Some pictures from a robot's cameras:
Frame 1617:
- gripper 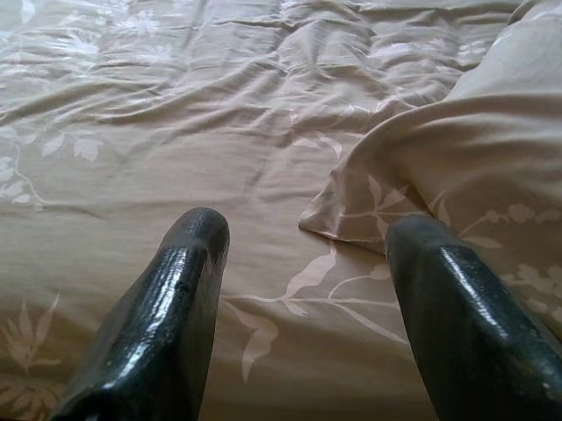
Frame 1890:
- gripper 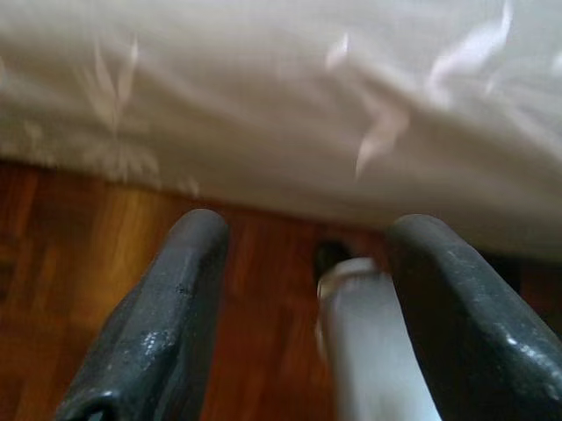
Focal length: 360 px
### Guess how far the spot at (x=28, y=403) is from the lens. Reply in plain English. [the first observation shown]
The spot at (x=28, y=403) sits about 0.367 m away.

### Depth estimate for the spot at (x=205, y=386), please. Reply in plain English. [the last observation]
I'd estimate 0.077 m.

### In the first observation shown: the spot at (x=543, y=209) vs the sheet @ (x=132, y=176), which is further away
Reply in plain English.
the sheet @ (x=132, y=176)

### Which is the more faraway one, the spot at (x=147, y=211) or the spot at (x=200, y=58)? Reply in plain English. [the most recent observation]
The spot at (x=147, y=211) is farther.

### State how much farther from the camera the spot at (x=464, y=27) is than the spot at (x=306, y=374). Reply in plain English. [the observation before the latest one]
Looks like 0.324 m.

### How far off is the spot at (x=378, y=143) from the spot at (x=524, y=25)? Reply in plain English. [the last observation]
About 0.119 m, straight-line.

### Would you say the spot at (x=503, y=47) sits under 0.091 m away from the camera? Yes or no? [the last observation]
No.

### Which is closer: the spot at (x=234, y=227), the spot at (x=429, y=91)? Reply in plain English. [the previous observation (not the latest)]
The closer one is the spot at (x=234, y=227).

